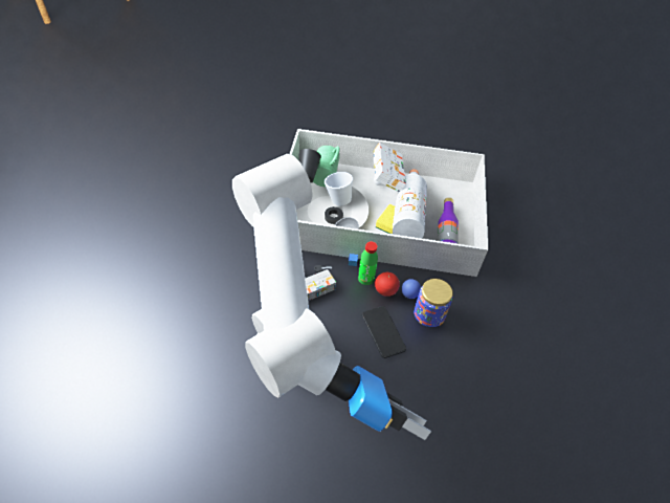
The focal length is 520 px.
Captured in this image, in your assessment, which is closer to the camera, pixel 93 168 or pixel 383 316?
pixel 383 316

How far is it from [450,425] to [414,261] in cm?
46.7

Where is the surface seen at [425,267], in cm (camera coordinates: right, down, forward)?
(26.0, 4.7, 149.6)

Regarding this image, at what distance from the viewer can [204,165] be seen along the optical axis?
1738 mm

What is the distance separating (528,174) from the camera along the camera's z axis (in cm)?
178.4

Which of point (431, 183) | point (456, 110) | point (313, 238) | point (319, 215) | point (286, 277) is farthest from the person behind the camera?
point (456, 110)

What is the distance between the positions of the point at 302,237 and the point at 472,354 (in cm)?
55.8

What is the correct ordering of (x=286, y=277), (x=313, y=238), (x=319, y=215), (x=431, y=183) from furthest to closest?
(x=431, y=183) → (x=319, y=215) → (x=313, y=238) → (x=286, y=277)

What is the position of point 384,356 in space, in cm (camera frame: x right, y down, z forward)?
(12.5, 26.4, 130.6)

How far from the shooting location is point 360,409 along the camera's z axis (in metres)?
0.763

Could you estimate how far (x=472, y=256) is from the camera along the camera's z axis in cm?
142.8

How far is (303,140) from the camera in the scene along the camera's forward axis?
1.718 metres

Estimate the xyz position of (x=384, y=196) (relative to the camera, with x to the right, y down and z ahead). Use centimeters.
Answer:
(16.0, -17.7, 167.9)

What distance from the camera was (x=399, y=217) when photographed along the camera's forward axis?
1445 mm

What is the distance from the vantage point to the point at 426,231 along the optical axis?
1591 millimetres

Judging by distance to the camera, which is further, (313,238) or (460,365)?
(313,238)

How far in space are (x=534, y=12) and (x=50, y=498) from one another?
2.730 metres

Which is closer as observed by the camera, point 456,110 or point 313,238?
point 313,238

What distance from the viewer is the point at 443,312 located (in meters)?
1.325

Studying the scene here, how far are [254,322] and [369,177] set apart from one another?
71.1 cm

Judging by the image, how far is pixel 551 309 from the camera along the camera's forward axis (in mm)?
1430

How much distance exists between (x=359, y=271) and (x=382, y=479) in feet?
1.763

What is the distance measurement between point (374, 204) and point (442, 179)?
0.877 feet
